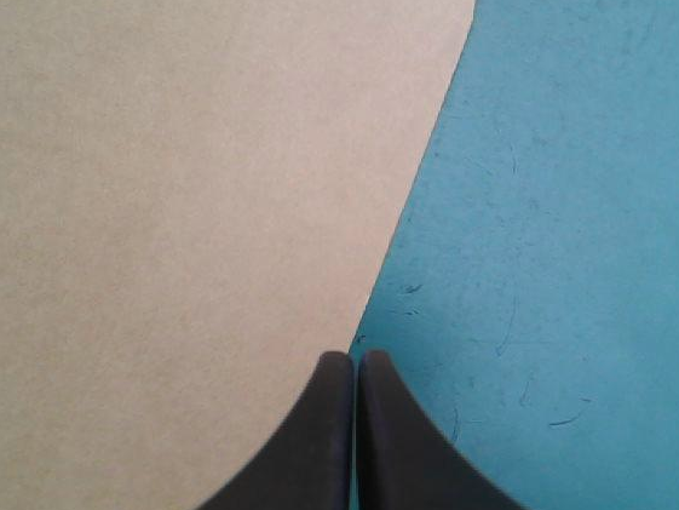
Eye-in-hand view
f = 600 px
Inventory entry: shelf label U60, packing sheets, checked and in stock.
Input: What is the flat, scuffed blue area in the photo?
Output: It looks like a worn blue surface, perhaps a tabletop, with dark scratches and marks on it.
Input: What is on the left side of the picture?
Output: It is a large, flat, plain tan sheet or panel that looks like cardboard or brown paper.
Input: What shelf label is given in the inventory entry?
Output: Shelf label U60
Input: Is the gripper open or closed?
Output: The gripper looks almost closed, with just a narrow gap between its two fingers.
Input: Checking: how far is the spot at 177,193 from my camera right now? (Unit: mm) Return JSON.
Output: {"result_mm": 262}
